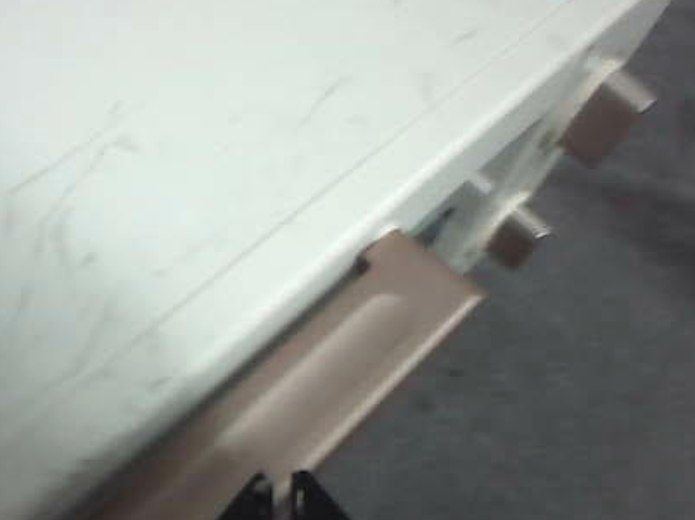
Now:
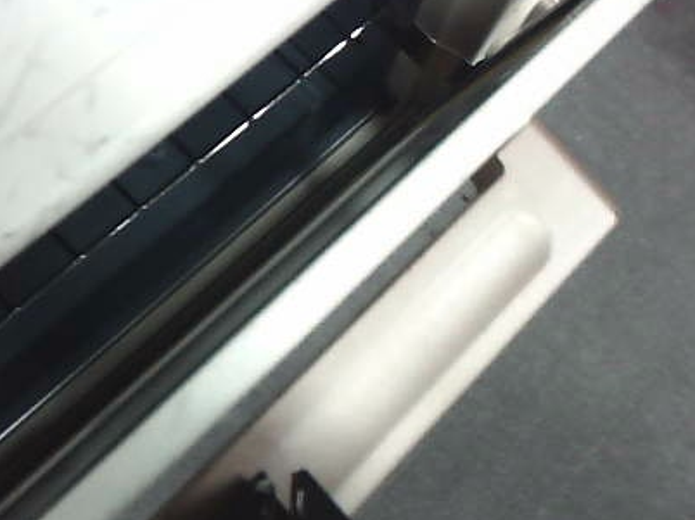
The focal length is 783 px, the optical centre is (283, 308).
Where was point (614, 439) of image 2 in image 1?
out of view
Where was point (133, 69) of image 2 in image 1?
[187, 320]
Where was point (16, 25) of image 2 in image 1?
[94, 285]
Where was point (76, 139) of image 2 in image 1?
[142, 379]
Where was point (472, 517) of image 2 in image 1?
out of view
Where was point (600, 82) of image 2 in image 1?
[568, 269]
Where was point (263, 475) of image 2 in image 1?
on the gripper
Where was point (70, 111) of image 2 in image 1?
[136, 356]
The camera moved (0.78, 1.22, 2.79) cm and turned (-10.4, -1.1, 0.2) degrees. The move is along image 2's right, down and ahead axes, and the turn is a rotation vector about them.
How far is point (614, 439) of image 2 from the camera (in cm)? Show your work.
Match in image 1: out of view, so can't triangulate
Depth by eye ≈ 33.0 cm
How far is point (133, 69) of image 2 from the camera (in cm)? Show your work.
Match in image 1: (187, 320)
Lens distortion: small
With the camera's turn undone = (187, 320) rotated by (10.4, 1.1, -0.2) degrees = (201, 177)
Disparity in y = 177 - 69 = 108 px
Pixels from centre = 177 - 308 = -131 px
Depth = (focal length × move down - pixels from centre × move ahead) / disparity = (783 × 1.22 - (-131) × 2.79) / 108 = (955.26 - (-365.49)) / 108 = 1320.75 / 108 = 12.2 cm
